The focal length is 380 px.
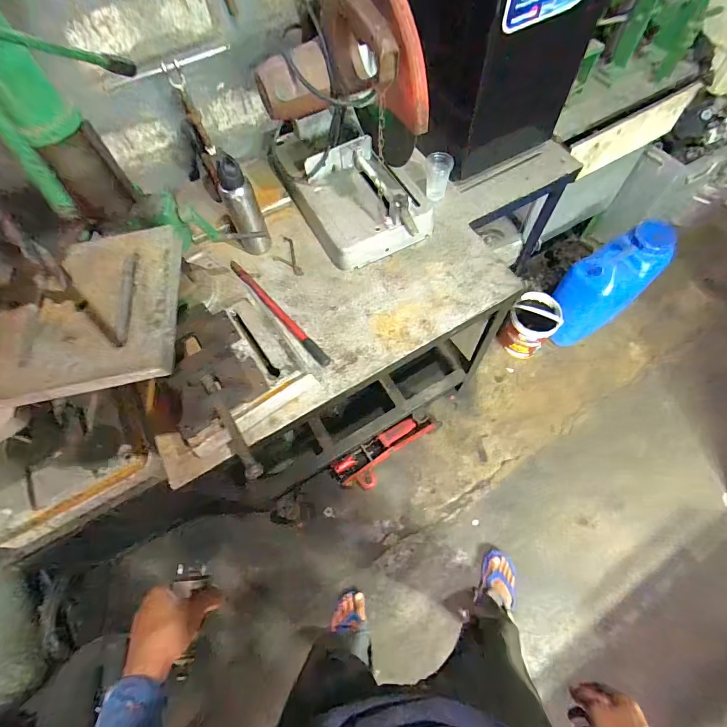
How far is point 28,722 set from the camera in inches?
37.77

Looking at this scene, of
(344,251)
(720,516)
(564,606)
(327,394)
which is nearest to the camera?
(327,394)

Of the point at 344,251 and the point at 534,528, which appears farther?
the point at 534,528

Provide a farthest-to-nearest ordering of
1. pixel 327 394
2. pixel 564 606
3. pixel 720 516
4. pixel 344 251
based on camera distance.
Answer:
pixel 720 516
pixel 564 606
pixel 344 251
pixel 327 394

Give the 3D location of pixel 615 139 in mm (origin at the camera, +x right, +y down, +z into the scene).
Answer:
(773, -688, 1178)

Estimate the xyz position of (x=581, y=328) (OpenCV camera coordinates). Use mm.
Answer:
(818, -133, 1439)

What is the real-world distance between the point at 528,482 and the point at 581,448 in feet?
0.826

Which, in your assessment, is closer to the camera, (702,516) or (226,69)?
(226,69)

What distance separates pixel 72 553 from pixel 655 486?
6.431ft

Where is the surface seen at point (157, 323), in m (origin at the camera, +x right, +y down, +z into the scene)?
(-0.264, -0.052, 0.492)

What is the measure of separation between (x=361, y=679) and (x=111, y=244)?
2.765 ft

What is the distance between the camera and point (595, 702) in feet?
1.581

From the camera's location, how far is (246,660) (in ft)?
4.084

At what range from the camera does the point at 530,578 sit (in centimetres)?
128.8

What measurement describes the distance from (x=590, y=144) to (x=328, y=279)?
0.926 m

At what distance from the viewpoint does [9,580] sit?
1016 millimetres

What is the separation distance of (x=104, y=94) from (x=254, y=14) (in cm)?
39.2

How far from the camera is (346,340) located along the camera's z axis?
856 mm

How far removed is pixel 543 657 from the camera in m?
1.160

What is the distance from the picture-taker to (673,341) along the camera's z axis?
5.222 ft

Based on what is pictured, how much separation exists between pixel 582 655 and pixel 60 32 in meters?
2.017

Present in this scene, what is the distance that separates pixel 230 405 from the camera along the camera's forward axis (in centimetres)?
71.7
